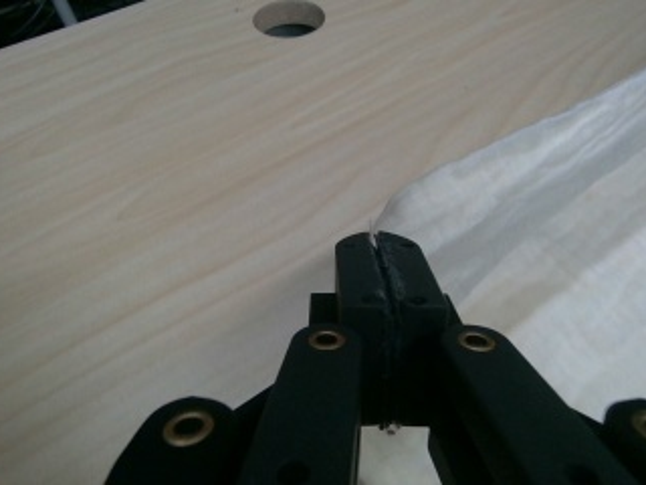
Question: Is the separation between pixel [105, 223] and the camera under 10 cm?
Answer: No.

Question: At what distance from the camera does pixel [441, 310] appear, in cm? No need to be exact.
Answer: 8 cm.

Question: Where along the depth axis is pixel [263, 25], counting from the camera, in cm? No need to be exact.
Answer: 31 cm.

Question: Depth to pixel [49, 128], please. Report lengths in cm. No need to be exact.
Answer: 24 cm.

